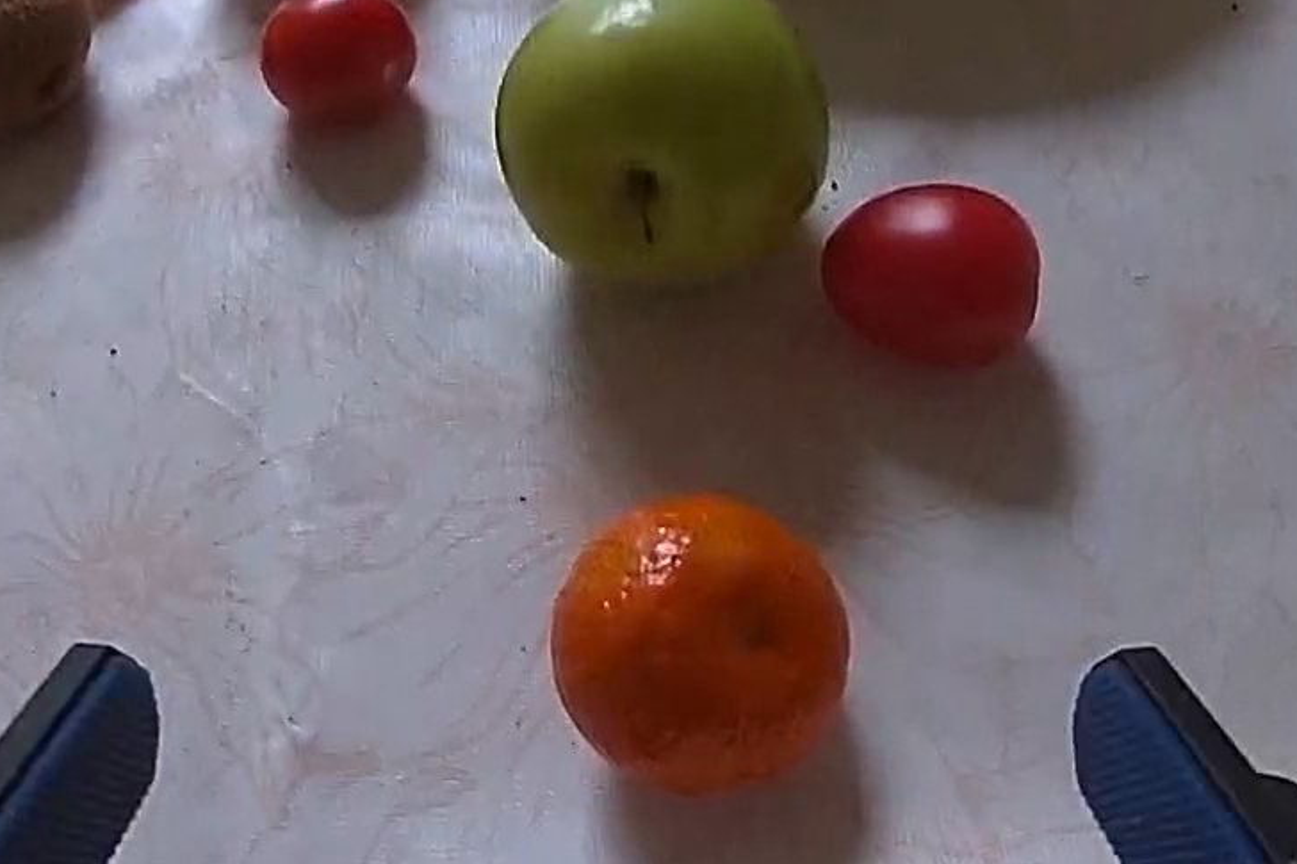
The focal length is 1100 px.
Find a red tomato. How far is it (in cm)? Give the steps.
Location: (930, 271)
Opposite edges: (820, 277), (1041, 277)
Apparent span = 1041 - 820 = 221 px
Actual span ~ 3.5 cm
Depth = focal length * actual span / apparent span = 1100 * 3.5 / 221 = 17.4 cm
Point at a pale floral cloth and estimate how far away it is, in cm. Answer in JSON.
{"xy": [1230, 237], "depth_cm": 18.5}
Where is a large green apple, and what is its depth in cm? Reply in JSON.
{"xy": [660, 146], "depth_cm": 15.9}
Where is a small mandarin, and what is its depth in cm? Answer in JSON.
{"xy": [699, 643], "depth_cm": 12.8}
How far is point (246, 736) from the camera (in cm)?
15.5
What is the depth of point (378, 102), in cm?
21.4
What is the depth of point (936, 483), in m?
0.166
